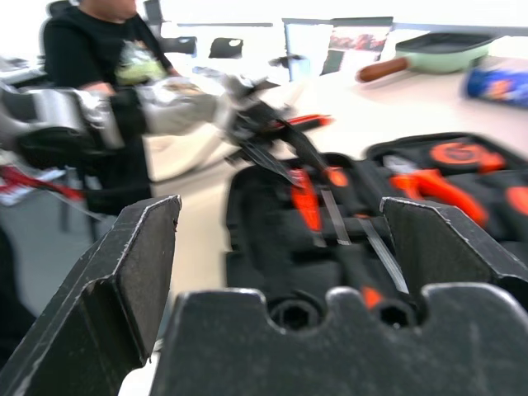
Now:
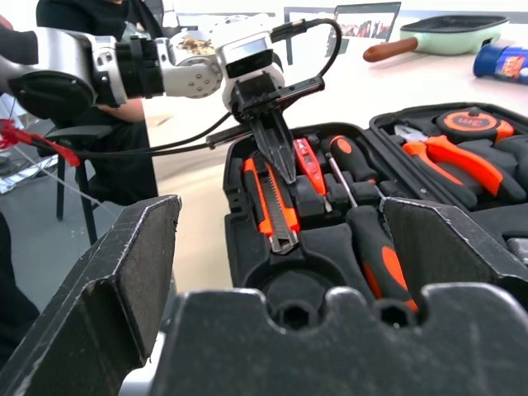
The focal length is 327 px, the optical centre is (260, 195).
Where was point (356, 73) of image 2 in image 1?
[351, 94]
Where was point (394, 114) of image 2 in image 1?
[387, 144]
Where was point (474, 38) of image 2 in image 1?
[463, 58]
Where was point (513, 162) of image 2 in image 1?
[497, 199]
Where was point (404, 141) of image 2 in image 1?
[392, 174]
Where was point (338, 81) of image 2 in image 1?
[333, 102]
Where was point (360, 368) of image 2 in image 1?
on the gripper
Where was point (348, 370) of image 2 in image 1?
on the gripper
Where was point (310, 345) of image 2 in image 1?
on the gripper
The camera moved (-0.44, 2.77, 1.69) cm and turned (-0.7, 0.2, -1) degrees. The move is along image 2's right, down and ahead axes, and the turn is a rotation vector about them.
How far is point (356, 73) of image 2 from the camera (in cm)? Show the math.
In image 1: (351, 94)
Lens distortion: small
With the camera's turn undone = (351, 94) rotated by (0.7, -0.2, 1) degrees = (352, 91)
Disparity in y = 91 − 73 = 18 px
Pixels from centre = 91 − 195 = -104 px
Depth = (focal length × move down − pixels from centre × move ahead) ÷ disparity = (327 × 2.77 − (-104) × 1.69) ÷ 18 = (905.79 − (-175.76)) ÷ 18 = 1081.55 ÷ 18 = 60.1 cm
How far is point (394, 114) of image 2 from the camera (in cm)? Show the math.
In image 1: (387, 144)
Lens distortion: small
With the camera's turn undone = (387, 144) rotated by (0.7, -0.2, 1) degrees = (387, 142)
Disparity in y = 142 − 114 = 28 px
Pixels from centre = 142 − 195 = -53 px
Depth = (focal length × move down − pixels from centre × move ahead) ÷ disparity = (327 × 2.77 − (-53) × 1.69) ÷ 28 = (905.79 − (-89.57)) ÷ 28 = 995.36 ÷ 28 = 35.5 cm
